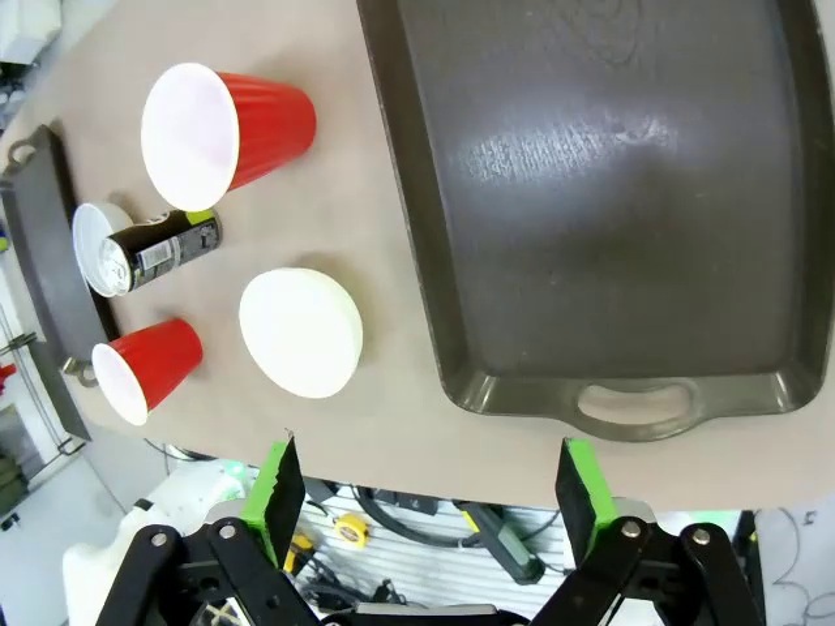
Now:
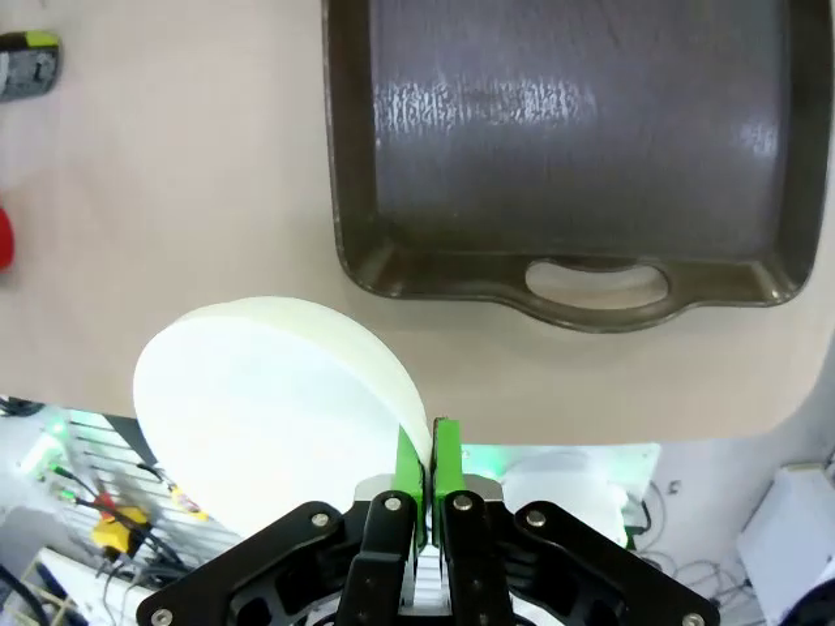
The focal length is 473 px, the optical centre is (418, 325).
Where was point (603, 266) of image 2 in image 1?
[639, 386]
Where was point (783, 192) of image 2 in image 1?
[801, 310]
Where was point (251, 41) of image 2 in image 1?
[363, 229]
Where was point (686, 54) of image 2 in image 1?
[698, 208]
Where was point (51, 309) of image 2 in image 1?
[237, 398]
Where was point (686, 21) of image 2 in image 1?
[696, 177]
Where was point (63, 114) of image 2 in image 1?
[230, 267]
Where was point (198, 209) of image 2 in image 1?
hidden
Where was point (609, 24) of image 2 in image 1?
[627, 196]
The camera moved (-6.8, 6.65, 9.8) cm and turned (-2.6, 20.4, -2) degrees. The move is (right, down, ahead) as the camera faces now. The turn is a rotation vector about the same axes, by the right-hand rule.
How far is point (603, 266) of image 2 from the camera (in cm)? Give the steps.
In image 1: (639, 386)
Lens distortion: too large to triangulate
Estimated depth ≈ 25.7 cm
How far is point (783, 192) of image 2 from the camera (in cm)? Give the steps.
In image 1: (801, 310)
Lens distortion: too large to triangulate
Estimated depth ≈ 22.2 cm
